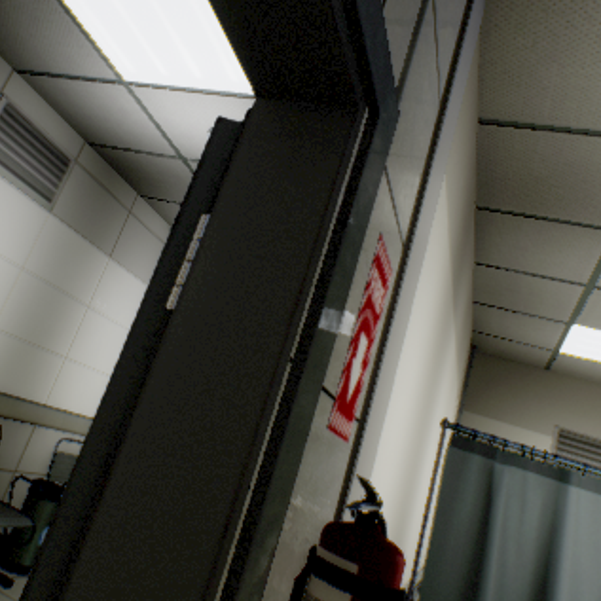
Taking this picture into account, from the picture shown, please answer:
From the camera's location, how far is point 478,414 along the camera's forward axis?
24.3 ft

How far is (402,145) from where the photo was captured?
1451 mm

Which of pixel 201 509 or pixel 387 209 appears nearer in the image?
pixel 201 509

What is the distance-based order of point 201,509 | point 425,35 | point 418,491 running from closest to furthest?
point 201,509
point 425,35
point 418,491

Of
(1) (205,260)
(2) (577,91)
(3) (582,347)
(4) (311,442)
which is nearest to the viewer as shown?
(1) (205,260)

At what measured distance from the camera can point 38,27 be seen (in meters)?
3.33

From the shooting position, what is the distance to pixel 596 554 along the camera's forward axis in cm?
304

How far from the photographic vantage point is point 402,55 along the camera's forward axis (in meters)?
1.26

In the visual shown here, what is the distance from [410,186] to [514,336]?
5202 mm

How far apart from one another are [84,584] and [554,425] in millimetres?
7030

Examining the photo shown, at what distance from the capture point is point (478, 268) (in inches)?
197

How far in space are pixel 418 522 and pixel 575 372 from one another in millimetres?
3456

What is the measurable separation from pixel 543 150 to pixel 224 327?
2704 millimetres

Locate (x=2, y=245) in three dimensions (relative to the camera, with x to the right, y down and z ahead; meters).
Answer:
(-2.27, -0.42, 4.40)

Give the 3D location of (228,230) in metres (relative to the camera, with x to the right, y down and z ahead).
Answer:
(-0.13, -0.12, 1.02)

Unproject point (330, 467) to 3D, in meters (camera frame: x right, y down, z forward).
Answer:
(0.06, 0.35, 1.44)

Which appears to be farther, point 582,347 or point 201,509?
point 582,347

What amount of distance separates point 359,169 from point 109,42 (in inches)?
112

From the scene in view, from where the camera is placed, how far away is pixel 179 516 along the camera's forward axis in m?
0.90

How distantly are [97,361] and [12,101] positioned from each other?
110 inches

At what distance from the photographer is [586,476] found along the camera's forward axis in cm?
312

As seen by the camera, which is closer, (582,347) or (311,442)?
(311,442)

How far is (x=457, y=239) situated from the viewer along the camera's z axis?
3306 mm
